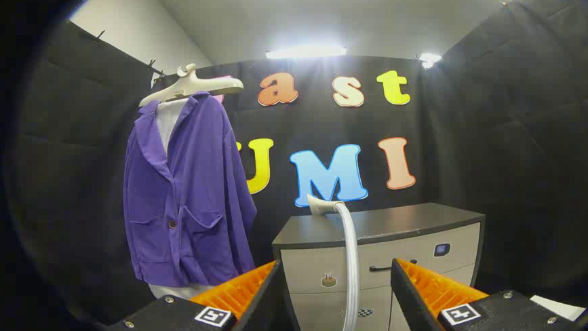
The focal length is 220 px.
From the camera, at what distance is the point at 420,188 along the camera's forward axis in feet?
3.194

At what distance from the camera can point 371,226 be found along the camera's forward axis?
0.496 metres

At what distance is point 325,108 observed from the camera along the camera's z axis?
43.72 inches

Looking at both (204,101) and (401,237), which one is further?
(204,101)

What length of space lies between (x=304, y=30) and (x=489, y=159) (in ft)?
9.315

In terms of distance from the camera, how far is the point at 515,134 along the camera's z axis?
491 millimetres

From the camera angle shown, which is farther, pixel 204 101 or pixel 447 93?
pixel 447 93

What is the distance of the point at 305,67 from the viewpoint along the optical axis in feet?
3.894

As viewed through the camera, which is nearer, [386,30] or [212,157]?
[212,157]

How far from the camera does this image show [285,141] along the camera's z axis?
3.580 feet

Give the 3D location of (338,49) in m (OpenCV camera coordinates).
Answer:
(0.575, -1.976, 2.840)

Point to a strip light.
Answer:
[306,51]

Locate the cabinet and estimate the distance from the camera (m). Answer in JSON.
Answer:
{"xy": [432, 225], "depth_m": 0.418}

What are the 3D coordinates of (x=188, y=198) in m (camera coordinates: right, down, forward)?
(-0.257, 0.087, 0.486)

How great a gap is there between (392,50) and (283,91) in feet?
8.799

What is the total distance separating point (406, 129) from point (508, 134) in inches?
21.99

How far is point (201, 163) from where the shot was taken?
1.688 ft

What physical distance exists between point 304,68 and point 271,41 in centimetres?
214.6

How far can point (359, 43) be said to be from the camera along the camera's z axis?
2674mm
